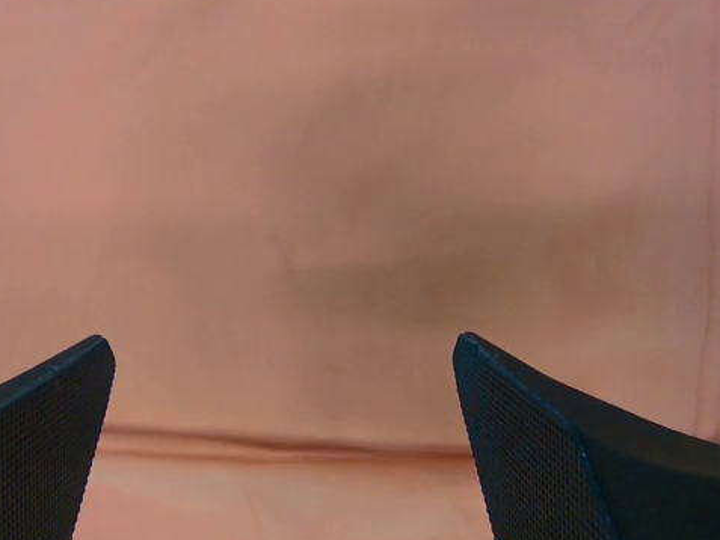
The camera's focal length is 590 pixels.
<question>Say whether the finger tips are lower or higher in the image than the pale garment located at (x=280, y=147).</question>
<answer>lower</answer>
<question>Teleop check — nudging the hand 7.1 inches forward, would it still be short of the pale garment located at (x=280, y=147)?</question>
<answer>no</answer>
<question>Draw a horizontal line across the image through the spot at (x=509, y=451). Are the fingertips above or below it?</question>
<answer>above</answer>
